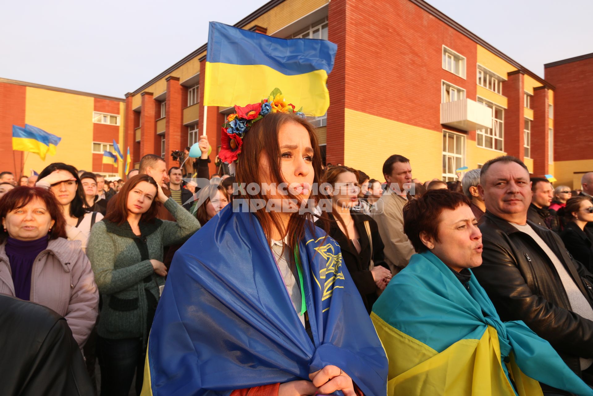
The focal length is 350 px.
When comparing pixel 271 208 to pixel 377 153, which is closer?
pixel 271 208

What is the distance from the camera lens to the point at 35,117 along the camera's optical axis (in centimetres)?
2842

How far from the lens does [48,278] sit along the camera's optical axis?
2.45m

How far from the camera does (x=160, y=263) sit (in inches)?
110

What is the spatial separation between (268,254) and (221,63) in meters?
4.39

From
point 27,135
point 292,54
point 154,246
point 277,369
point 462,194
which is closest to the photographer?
point 277,369

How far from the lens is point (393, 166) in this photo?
4.56 m

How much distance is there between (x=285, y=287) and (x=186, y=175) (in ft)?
23.4

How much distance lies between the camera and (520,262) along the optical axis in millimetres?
2318

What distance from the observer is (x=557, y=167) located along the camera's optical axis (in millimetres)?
26500

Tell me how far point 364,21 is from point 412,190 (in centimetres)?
1110

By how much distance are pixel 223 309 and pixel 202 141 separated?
3.56 metres

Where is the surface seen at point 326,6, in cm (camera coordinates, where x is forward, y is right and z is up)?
(1343, 114, 730)

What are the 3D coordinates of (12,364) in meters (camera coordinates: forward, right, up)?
(1.11, -0.90, -0.52)

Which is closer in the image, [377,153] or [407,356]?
[407,356]

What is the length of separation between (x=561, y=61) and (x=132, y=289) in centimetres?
3440

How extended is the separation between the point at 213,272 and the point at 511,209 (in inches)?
88.6

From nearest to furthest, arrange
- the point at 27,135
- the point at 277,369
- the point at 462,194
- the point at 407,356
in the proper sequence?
the point at 277,369, the point at 407,356, the point at 462,194, the point at 27,135

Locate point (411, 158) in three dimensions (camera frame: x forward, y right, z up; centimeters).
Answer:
(1566, 512, 174)

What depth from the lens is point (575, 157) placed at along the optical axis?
25547 mm

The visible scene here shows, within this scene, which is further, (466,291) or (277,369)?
(466,291)

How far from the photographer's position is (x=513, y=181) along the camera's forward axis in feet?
8.67

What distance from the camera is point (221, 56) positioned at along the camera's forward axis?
5117 mm
